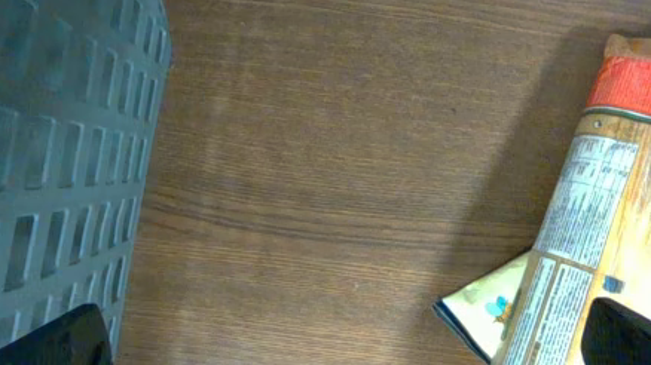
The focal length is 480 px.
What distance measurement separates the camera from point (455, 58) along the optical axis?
0.339m

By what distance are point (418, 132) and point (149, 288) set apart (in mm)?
220

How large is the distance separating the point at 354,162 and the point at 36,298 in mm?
204

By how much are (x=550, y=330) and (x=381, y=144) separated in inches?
6.25

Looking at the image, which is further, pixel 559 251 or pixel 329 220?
pixel 329 220

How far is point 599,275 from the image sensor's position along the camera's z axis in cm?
27.1

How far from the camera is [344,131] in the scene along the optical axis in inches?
13.49

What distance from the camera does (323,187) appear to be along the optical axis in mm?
343

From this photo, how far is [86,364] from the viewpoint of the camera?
0.093 meters

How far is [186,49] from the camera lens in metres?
0.348

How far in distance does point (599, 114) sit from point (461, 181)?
3.91 inches

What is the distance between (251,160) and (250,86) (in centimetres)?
5.3

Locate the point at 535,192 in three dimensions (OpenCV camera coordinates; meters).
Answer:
(0.150, 0.007, 0.336)

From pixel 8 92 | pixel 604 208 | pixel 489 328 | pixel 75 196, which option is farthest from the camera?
pixel 489 328

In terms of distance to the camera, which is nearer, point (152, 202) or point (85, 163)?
point (85, 163)

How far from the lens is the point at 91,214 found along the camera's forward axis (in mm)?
255

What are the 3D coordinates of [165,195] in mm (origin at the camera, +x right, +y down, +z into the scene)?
(-113, 8, 349)

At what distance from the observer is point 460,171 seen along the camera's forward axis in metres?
0.339

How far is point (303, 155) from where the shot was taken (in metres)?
0.344

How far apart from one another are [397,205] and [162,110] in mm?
181

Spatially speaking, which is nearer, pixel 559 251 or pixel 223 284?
pixel 559 251

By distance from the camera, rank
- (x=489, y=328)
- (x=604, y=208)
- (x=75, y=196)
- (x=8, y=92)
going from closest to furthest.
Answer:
(x=8, y=92) → (x=75, y=196) → (x=604, y=208) → (x=489, y=328)

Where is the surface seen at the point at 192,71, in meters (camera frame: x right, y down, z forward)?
(-0.095, -0.080, 0.348)
